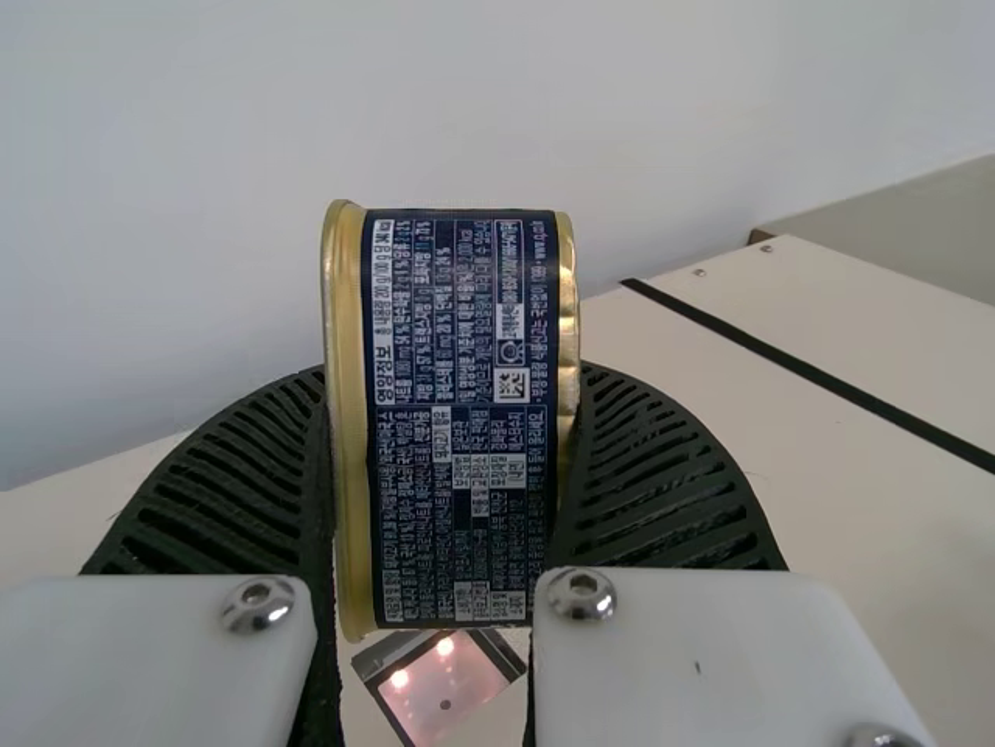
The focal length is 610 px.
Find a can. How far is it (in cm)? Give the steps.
Pixel: (451, 307)
Edges: (446, 210), (464, 625)
Span in pixels = sqrt((464 - 446)**2 + (625 - 210)**2) = 415 px
Actual span ~ 7.9 cm
Depth = focal length * actual span / span in pixels = 610 * 7.9 / 415 = 11.6 cm
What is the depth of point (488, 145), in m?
0.48
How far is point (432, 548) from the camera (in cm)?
11.4
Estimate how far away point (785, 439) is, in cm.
43.6
